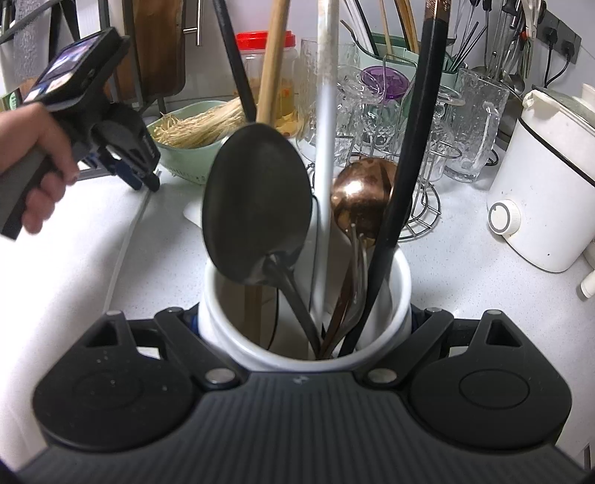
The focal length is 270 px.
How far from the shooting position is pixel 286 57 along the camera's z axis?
331 mm

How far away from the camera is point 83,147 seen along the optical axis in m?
0.171

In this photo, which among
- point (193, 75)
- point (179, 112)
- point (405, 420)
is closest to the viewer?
point (405, 420)

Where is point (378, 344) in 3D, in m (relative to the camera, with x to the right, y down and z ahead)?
(0.022, 0.033, 0.072)

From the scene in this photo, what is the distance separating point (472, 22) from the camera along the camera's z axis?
1.017 feet

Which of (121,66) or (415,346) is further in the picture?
(121,66)

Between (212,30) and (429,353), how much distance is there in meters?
0.500

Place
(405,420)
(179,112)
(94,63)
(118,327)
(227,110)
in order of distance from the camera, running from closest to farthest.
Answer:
(405,420), (118,327), (94,63), (227,110), (179,112)

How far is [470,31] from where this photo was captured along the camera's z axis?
328 millimetres

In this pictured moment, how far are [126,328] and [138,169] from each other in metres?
0.249

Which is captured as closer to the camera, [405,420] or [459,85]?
[405,420]

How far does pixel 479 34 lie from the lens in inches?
12.34

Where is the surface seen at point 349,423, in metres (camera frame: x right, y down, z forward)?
(0.009, 0.037, 0.042)

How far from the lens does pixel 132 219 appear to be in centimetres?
27.6

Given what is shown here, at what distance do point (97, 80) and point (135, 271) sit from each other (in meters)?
0.175

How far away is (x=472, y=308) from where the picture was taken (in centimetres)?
21.0

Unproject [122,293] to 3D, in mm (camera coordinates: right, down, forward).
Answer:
(-163, 59, 208)

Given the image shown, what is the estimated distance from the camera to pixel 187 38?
32.3 cm

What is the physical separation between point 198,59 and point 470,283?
0.512 metres

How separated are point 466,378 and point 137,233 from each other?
0.992 ft

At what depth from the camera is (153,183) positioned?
298 millimetres

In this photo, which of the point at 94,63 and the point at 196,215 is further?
the point at 196,215

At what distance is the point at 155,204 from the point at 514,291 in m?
0.416
